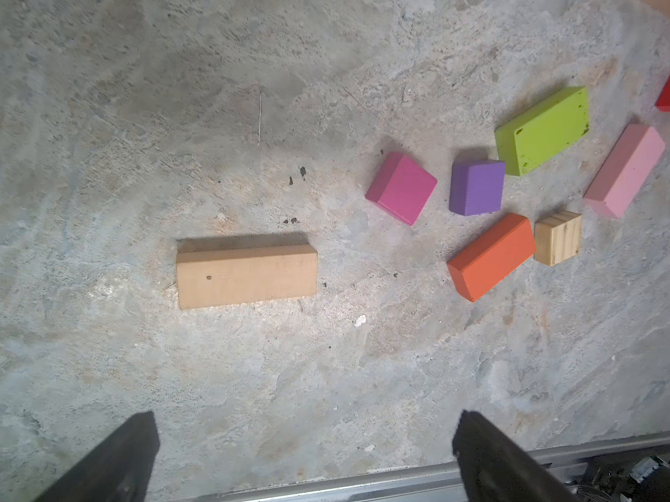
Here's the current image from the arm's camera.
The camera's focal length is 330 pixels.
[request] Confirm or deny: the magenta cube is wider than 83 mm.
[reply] no
